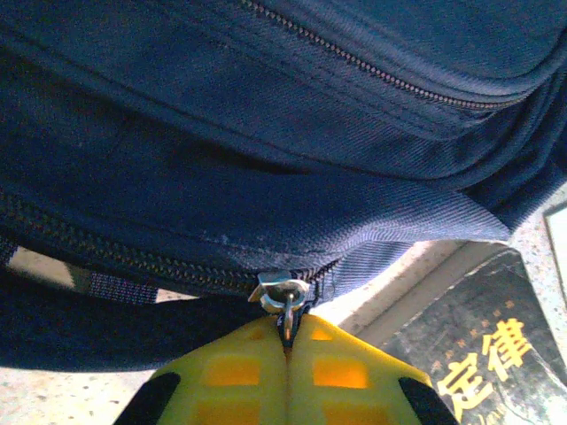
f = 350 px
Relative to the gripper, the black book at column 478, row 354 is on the right.
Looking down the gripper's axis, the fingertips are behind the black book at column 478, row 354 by 0.051 m.
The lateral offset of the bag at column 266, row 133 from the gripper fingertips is 0.007 m left.
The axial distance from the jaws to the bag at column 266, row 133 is 0.028 m.
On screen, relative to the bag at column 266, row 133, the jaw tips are lower.
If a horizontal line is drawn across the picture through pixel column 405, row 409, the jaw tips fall above it.
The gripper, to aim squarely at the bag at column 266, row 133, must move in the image up.
